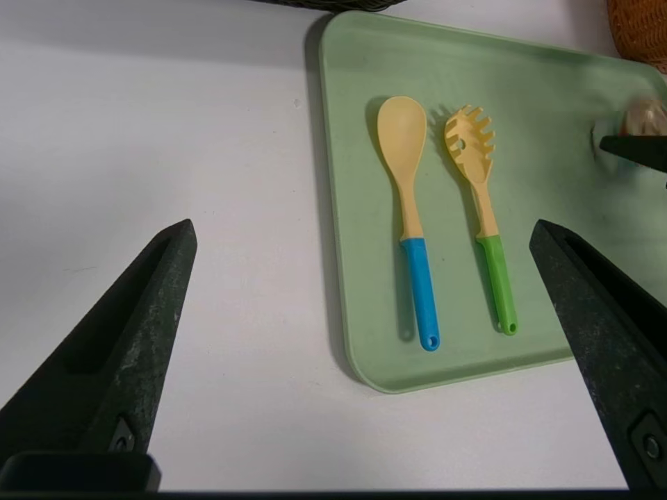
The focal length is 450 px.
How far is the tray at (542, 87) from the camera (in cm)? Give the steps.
True size: about 27.1 cm
Opposite edges: (474, 32), (533, 365)
Size in pixels = sqrt((533 - 474)^2 + (365 - 32)^2) = 338 px
Depth = focal length * true size / size in pixels = 450 * 27.1 / 338 = 36.1 cm
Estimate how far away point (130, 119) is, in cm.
26.8
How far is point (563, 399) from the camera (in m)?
0.36
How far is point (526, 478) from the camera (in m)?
0.34
